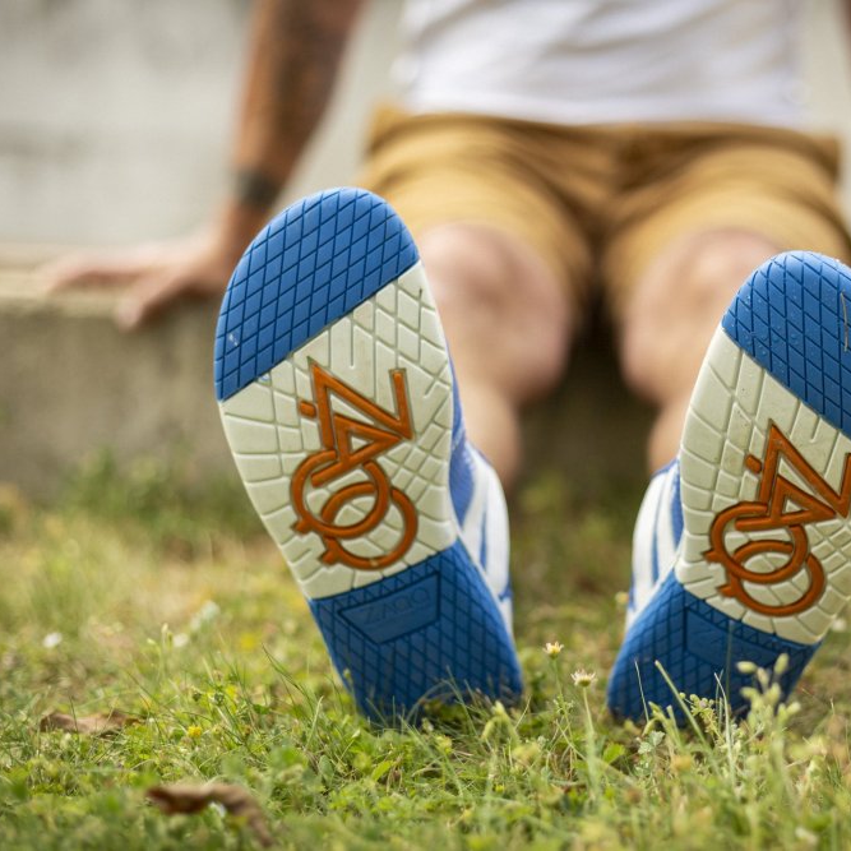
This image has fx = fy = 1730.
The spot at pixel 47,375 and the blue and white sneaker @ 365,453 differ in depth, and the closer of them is the blue and white sneaker @ 365,453.
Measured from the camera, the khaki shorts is 149 centimetres away.
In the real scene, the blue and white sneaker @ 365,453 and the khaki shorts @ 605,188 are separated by 59 centimetres, point to point.
